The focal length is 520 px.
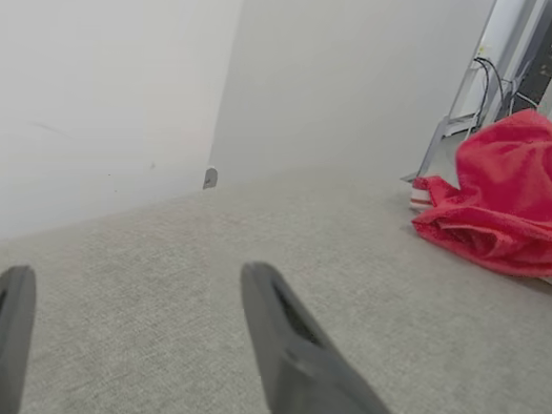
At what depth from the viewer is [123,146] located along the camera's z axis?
54.2 cm

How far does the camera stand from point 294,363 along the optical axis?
83 millimetres

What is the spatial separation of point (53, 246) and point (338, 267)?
7.11 inches

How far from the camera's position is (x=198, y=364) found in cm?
23.6

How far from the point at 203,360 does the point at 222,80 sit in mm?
459

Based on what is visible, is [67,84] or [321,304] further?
[67,84]

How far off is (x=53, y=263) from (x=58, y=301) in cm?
3.7

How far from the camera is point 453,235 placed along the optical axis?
0.447 m

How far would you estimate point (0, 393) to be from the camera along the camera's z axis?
7.3cm

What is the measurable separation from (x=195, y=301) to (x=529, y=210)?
284 mm

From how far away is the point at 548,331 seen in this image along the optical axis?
35.2cm

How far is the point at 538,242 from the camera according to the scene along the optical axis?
0.428 m

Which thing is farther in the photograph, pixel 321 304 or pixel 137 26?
pixel 137 26

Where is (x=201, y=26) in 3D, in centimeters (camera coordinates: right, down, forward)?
(-8.1, -20.0, 56.8)

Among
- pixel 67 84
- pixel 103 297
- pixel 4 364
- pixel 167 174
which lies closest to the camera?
pixel 4 364

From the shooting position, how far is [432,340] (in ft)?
1.005

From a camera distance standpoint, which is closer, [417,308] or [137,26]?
[417,308]

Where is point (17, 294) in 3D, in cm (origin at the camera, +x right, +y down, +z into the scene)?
(-4.5, 1.6, 8.4)

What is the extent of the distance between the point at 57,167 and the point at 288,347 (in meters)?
0.453

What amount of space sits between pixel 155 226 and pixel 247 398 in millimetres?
153

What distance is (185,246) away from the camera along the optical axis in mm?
329

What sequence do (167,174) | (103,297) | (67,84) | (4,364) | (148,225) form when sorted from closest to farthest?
(4,364) < (103,297) < (148,225) < (67,84) < (167,174)

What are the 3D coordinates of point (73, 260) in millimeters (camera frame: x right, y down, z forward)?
(-117, 31, 287)
